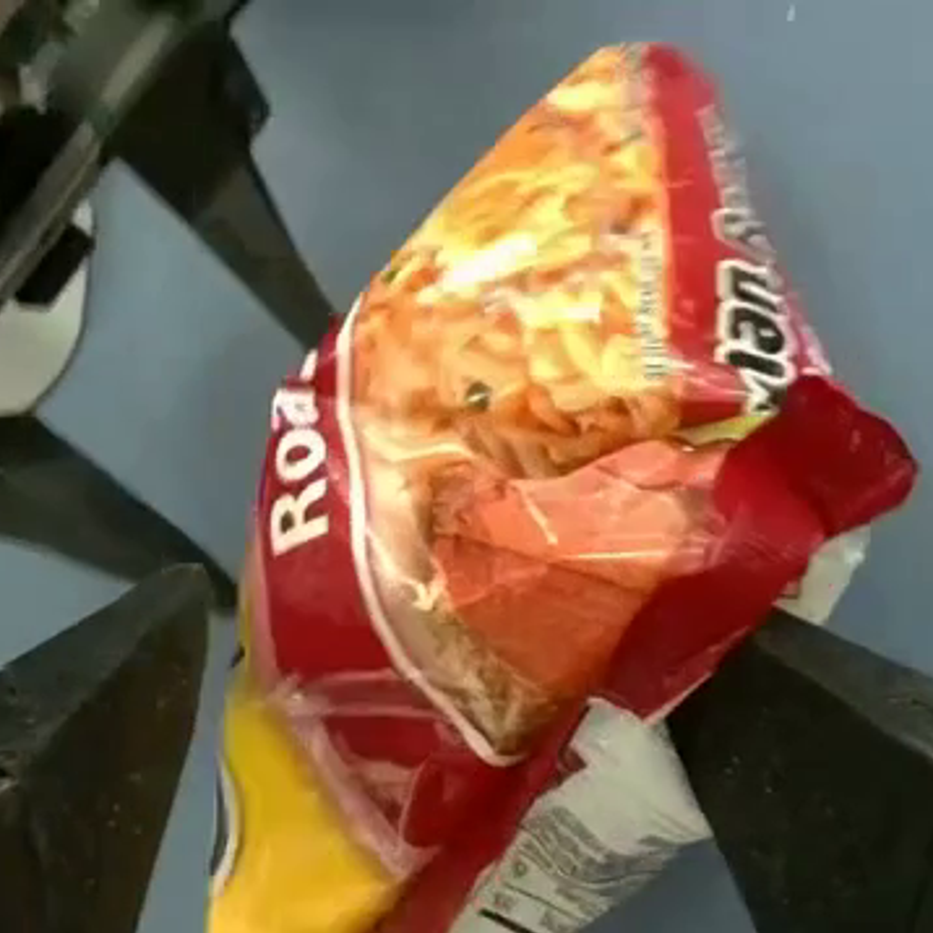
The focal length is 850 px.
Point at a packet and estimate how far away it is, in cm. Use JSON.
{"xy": [650, 491], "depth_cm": 8.0}
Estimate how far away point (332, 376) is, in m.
0.106
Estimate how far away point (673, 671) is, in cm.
8.4
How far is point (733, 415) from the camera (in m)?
0.081
